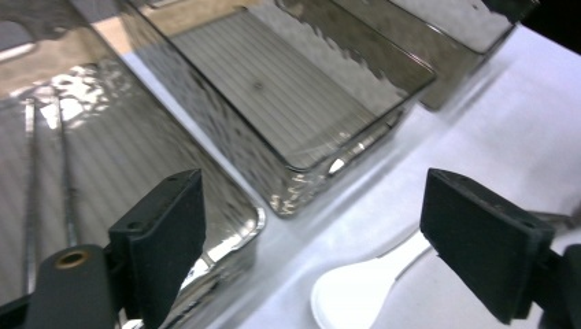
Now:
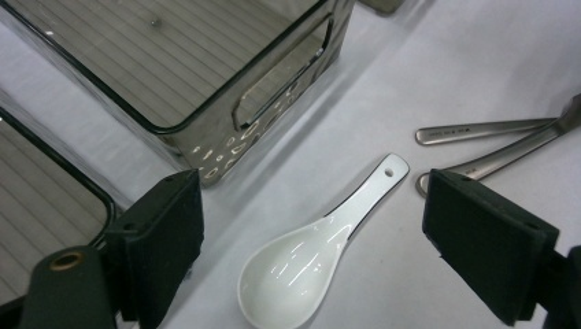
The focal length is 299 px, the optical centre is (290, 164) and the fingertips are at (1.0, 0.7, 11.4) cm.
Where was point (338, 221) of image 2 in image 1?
[387, 263]
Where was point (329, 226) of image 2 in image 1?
[380, 266]
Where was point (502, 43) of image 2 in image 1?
[523, 147]
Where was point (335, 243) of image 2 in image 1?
[385, 280]
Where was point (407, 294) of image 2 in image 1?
out of view
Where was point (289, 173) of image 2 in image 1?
[350, 219]
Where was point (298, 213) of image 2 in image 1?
[355, 251]
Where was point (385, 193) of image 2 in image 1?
[425, 251]
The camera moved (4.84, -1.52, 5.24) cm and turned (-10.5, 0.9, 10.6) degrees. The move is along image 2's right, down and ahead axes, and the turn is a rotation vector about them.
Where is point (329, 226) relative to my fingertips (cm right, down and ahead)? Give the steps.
Match in image 1: (380, 266)
Lens distortion: small
With the camera's turn undone = (380, 266) rotated by (10.5, -0.9, -10.6) degrees = (383, 191)
Disparity in x = 383 − 329 = 54 px
Pixels from centre = 383 − 290 = 93 px
Depth = (focal length × move right − pixels from centre × move ahead) / disparity = (299 × 4.84 − 93 × 5.24) / 54 = (1447.16 − 487.32) / 54 = 959.84 / 54 = 17.8 cm
Right of the camera = (x − centre x) × depth / focal length = (329 − 290) × 17.8 / 299 = 2.3 cm
Down from the camera = (y − centre y) × depth / focal length = (226 − 164) × 17.8 / 299 = 3.7 cm
From the fingertips = (right, down, depth) − fingertips = (2.3, 3.7, 17.8) − (1.0, 0.7, 11.4) = (1.3, 3.0, 6.4) cm
Between the fingers? no
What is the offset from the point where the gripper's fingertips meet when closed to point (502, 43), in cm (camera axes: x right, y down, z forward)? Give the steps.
Match in image 1: (523, 147)
Lens distortion: small
With the camera's turn undone = (523, 147) rotated by (10.5, -0.9, -10.6) degrees = (513, 48)
Disparity in x = 513 − 502 = 11 px
Pixels from centre = 513 − 290 = 223 px
Depth = (focal length × move right − pixels from centre × move ahead) / disparity = (299 × 4.84 − 223 × 5.24) / 11 = (1447.16 − 1168.52) / 11 = 278.64 / 11 = 25.3 cm
Right of the camera ≈ 18.2 cm
Down from the camera ≈ -10.4 cm
From the fingertips = (right, down, depth) − fingertips = (18.2, -10.4, 25.3) − (1.0, 0.7, 11.4) = (17.2, -11.1, 13.9) cm
Between the fingers? no
